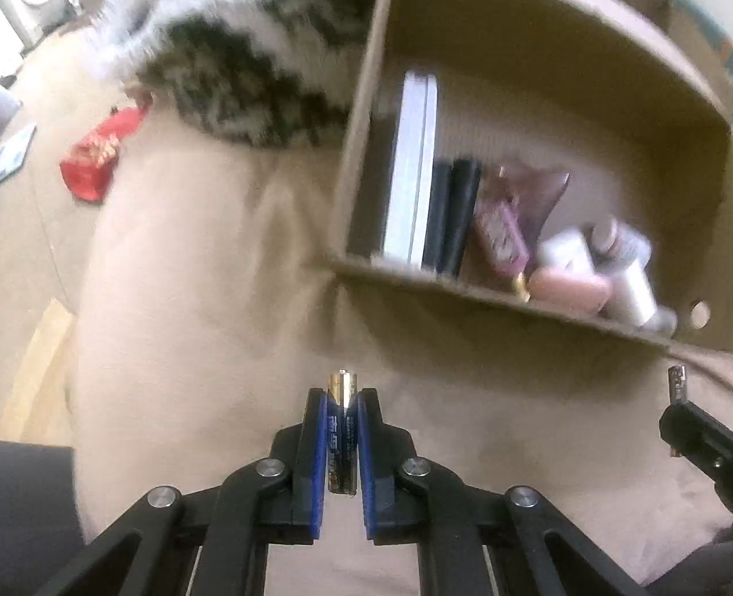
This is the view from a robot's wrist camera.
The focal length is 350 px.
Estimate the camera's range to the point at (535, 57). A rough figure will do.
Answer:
7 in
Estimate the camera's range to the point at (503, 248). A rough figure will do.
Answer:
8 in
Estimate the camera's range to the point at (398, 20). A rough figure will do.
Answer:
7 in
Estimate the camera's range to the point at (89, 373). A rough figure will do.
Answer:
7 in
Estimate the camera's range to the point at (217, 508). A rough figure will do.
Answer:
2 in
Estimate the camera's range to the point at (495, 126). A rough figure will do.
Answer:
9 in
